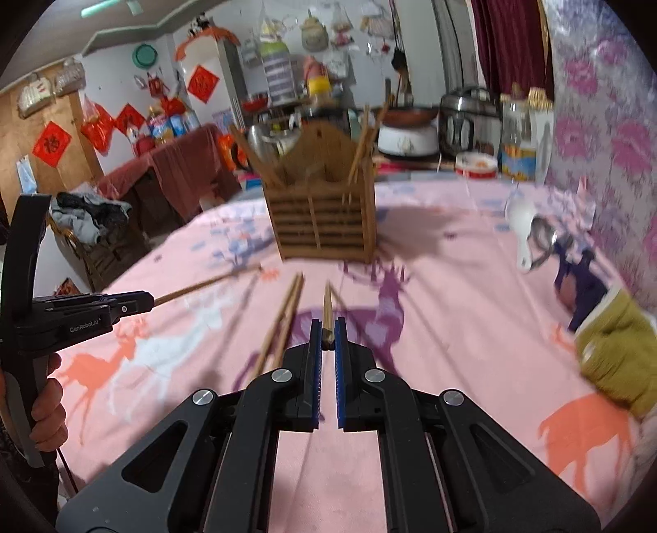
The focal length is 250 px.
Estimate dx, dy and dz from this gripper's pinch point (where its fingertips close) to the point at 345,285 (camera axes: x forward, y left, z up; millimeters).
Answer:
(186, -20, 8)

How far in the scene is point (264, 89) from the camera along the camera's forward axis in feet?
6.716

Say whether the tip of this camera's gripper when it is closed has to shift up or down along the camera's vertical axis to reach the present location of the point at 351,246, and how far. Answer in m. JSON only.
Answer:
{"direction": "up", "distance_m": 0.059}

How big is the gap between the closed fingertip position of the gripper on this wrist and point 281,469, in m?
0.124

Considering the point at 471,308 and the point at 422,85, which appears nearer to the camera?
the point at 471,308

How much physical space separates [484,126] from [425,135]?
21.5cm

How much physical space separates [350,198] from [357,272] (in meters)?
0.098

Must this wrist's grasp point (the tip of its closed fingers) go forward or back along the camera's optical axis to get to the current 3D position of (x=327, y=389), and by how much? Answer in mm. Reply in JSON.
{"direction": "forward", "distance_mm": 69}

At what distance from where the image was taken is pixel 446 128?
710mm

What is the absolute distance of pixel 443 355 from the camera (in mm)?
202

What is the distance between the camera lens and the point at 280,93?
178.1cm

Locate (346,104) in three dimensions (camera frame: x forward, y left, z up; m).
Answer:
(2.039, -0.167, 1.485)

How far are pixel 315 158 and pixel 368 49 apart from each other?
2199 mm

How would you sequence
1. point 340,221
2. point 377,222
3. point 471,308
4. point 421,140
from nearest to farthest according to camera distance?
point 471,308
point 340,221
point 377,222
point 421,140

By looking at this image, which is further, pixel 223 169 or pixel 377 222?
pixel 223 169

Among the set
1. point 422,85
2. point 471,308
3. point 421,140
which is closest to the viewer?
point 471,308

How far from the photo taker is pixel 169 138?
4.682 ft

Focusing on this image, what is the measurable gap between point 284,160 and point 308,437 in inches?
14.32

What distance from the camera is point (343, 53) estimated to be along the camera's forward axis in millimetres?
1681

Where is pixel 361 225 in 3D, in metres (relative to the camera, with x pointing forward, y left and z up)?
(0.323, -0.042, 0.047)

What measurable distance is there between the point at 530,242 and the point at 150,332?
1.932ft

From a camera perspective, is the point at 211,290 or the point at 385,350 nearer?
the point at 385,350

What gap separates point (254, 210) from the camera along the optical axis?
0.600 meters

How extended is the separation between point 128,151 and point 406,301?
111.64 inches

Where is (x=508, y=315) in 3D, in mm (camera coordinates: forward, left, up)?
(216, -192, -57)

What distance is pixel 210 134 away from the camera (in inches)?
70.54

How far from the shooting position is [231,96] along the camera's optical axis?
1896 mm
